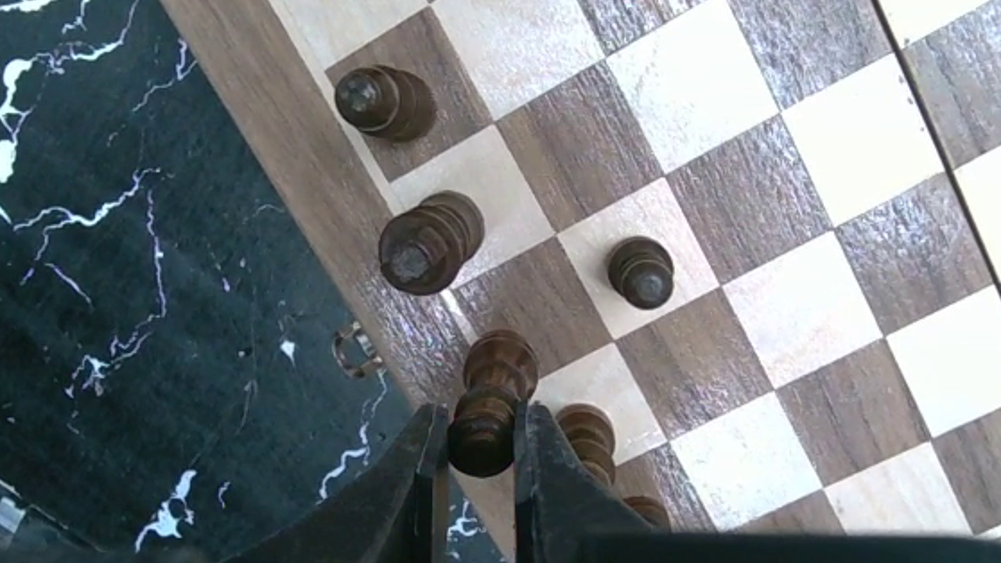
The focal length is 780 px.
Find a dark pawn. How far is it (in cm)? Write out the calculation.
Pixel: (435, 233)
Edges: (402, 214), (458, 269)
Apparent size = sqrt((458 - 402)**2 + (269 - 214)**2) = 78 px
Physical size ~ 1.5 cm
Depth = focal length * physical size / apparent size = 780 * 1.5 / 78 = 15.0 cm
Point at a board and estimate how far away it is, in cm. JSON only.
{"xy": [709, 97], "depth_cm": 18.0}
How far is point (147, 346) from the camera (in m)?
0.232
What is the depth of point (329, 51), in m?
0.183
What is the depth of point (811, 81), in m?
0.178
